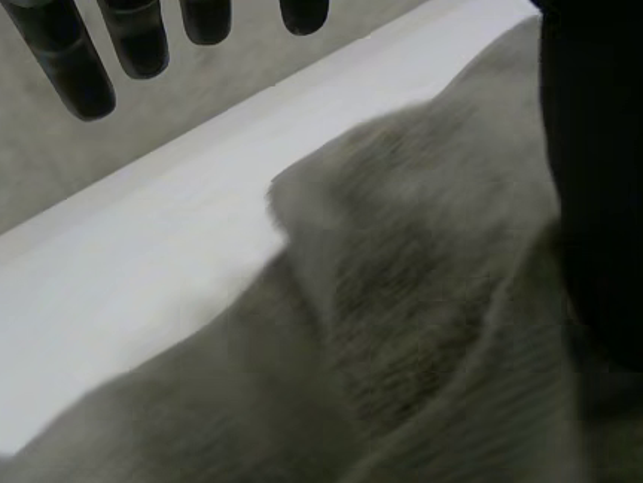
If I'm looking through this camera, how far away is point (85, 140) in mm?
646

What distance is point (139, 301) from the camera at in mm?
398

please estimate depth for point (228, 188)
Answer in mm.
523

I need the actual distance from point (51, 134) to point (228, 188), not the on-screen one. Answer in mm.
240

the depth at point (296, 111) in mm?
645

